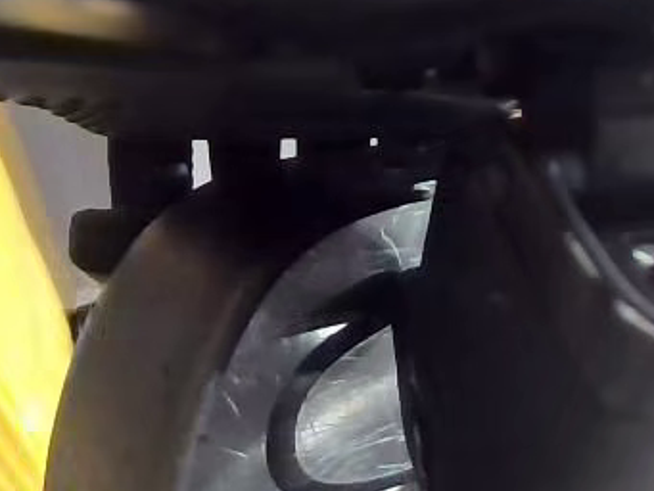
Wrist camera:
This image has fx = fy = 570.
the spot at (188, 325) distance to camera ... 3.2 inches.
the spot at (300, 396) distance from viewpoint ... 3.6 inches.
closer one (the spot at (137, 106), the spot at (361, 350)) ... The spot at (137, 106).
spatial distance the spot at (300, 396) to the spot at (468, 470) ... 1.1 inches.
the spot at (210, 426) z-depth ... 3.3 inches.
